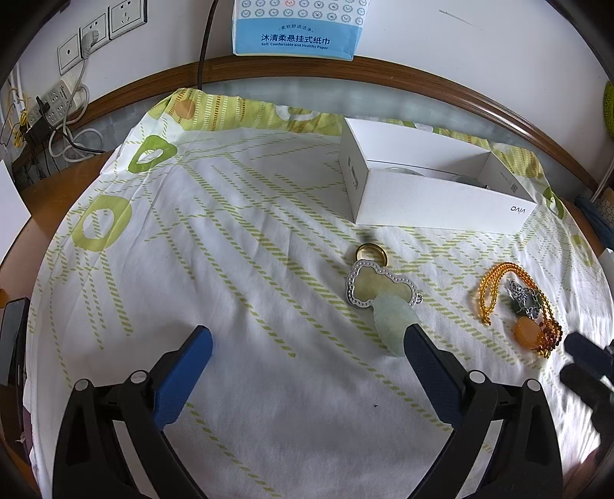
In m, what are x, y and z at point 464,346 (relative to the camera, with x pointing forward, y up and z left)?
(0.111, -0.051, -0.093)

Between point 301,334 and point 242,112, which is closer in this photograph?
point 301,334

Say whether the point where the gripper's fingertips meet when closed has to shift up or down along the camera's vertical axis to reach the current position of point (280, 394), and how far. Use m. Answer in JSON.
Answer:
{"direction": "down", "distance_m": 0.028}

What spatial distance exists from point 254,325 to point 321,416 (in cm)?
5.7

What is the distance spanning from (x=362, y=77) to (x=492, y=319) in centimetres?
31.9

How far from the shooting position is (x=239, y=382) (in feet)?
0.325

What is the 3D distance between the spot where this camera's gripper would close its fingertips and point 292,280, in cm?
2.5

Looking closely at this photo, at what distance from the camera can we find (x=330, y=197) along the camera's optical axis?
181mm

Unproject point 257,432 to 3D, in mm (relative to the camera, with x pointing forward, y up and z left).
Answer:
(85, -78, 23)

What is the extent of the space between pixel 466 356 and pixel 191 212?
21.2 centimetres

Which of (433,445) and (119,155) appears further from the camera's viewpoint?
(119,155)

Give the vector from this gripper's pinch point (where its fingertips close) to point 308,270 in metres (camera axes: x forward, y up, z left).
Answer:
(0.009, 0.029, -0.001)

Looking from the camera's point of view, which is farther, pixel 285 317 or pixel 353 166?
pixel 353 166

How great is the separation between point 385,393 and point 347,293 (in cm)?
5.9

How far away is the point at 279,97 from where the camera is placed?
290 mm

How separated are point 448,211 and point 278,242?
0.127 meters

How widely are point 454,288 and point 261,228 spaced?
0.138 meters

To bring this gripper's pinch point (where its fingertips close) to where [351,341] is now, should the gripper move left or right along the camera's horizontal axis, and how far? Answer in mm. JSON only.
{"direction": "right", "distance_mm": 23}

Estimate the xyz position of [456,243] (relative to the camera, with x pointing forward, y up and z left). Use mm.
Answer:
(159, 13, -118)

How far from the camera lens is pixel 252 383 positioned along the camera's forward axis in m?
0.099

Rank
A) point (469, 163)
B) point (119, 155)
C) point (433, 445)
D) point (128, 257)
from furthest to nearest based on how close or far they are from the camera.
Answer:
point (469, 163) → point (119, 155) → point (128, 257) → point (433, 445)

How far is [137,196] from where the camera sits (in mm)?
170

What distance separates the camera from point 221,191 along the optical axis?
178 mm

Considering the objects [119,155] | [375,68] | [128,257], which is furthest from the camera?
[375,68]

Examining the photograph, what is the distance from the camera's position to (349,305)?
0.128 m

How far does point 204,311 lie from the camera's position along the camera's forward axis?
0.120 metres

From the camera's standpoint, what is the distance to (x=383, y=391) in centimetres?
9.9
